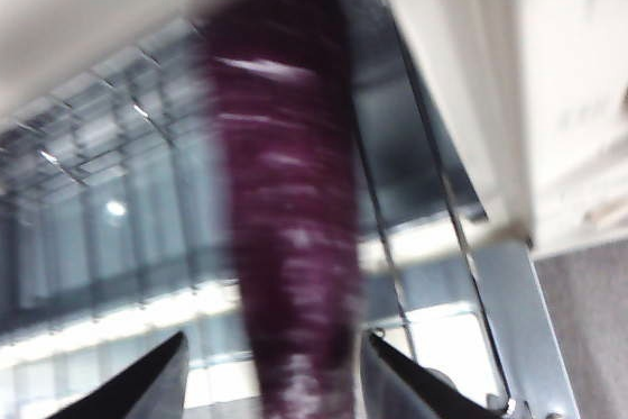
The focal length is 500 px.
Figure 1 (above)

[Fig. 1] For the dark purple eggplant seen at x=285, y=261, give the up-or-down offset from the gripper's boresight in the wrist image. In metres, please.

up: 0.025

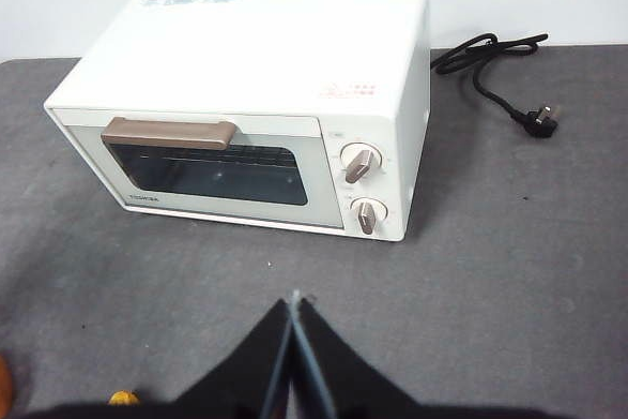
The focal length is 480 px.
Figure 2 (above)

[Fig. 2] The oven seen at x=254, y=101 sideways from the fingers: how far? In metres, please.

left: 0.034

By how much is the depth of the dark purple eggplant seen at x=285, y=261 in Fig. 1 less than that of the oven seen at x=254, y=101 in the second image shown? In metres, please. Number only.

0.298

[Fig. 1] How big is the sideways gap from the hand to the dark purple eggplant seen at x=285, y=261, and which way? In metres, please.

right: 0.002

